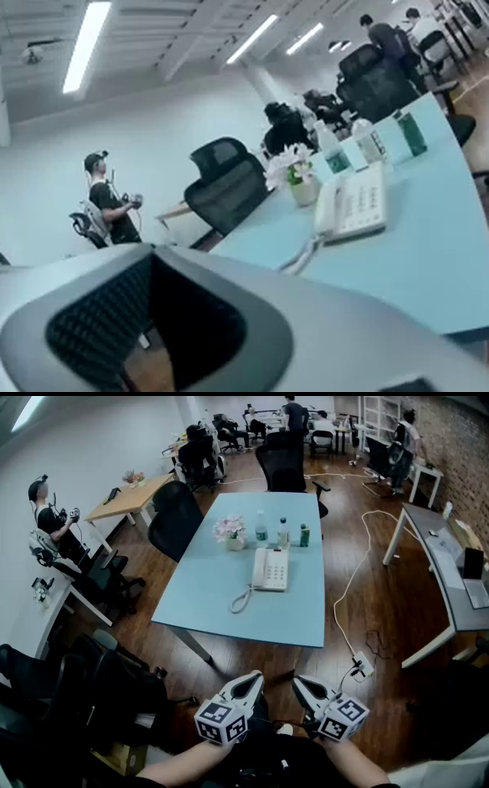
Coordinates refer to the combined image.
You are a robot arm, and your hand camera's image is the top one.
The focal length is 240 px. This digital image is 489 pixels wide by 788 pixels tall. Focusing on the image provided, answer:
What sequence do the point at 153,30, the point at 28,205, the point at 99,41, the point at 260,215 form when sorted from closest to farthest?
the point at 260,215
the point at 99,41
the point at 28,205
the point at 153,30

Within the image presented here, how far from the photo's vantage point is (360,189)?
614 mm

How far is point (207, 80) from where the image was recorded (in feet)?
13.46

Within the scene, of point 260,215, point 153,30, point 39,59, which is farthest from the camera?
point 153,30

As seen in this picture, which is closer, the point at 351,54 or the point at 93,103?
the point at 351,54

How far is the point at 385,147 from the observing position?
0.91 meters

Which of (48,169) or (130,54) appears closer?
(48,169)

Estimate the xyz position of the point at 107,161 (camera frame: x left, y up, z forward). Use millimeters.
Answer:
(1718, 370, 2807)

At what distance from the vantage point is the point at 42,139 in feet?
7.47

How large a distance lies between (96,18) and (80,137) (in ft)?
5.95

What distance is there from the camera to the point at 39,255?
217.0 centimetres

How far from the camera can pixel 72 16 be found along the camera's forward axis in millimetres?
1549

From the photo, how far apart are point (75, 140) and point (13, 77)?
3.679 feet

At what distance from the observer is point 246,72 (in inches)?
185.17

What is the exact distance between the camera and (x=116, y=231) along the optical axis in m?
2.49

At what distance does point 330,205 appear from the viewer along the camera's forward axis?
24.04 inches

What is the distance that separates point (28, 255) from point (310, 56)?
20.330 ft

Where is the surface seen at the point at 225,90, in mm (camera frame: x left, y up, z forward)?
(288, 1929, 4317)

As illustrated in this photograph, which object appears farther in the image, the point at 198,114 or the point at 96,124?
the point at 198,114

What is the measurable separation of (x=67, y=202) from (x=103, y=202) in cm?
59.1

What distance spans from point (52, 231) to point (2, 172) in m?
0.93

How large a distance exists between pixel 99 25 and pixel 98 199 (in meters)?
1.75

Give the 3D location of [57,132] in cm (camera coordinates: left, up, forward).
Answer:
(230.1, 68.5, 240.4)
